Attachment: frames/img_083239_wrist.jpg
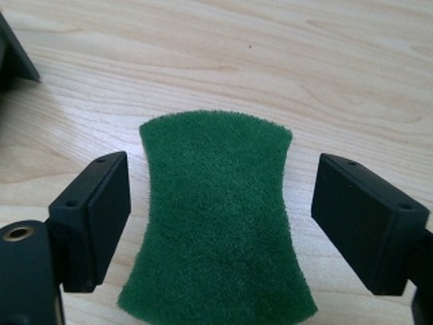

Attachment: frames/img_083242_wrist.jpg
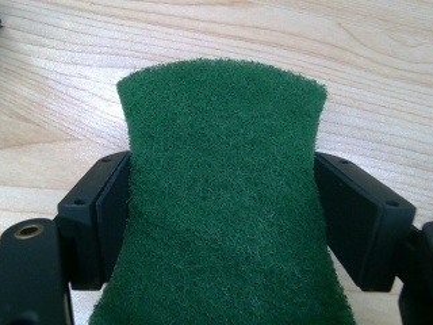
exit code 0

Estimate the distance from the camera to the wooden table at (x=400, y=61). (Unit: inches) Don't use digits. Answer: six inches
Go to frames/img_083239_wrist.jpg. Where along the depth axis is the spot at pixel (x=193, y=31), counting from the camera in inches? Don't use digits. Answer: eight inches
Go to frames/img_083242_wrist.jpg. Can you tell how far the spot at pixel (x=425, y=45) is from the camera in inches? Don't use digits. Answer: six inches
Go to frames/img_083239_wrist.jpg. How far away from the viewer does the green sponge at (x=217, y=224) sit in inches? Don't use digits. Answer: five inches
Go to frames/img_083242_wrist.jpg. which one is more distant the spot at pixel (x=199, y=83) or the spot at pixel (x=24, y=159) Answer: the spot at pixel (x=24, y=159)
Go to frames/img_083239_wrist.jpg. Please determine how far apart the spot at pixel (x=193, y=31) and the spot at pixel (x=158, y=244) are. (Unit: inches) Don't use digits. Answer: six inches
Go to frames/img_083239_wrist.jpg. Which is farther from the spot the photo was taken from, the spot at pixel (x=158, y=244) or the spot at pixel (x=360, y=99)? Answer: the spot at pixel (x=360, y=99)
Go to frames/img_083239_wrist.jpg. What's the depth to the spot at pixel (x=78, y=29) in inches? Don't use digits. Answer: eight inches
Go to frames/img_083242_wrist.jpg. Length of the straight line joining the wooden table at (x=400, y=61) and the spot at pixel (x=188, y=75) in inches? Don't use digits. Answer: four inches
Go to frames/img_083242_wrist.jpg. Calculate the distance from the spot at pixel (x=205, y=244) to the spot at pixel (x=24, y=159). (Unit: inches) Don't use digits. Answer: four inches
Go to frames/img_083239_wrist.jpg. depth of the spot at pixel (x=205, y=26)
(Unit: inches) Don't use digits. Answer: eight inches
